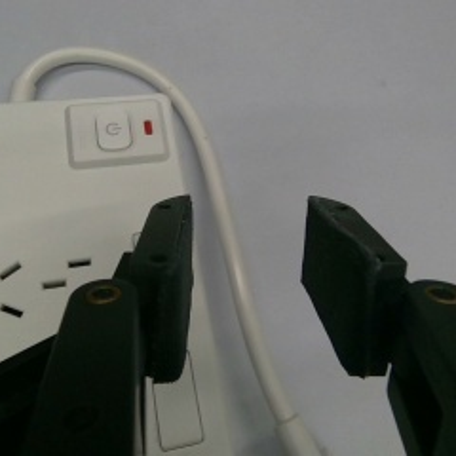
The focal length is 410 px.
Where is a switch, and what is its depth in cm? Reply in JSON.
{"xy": [113, 124], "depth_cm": 16.4}
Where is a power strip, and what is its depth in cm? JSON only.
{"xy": [65, 166], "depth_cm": 15.8}
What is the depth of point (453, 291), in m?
0.07
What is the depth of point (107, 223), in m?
0.15
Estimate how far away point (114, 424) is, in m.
0.05
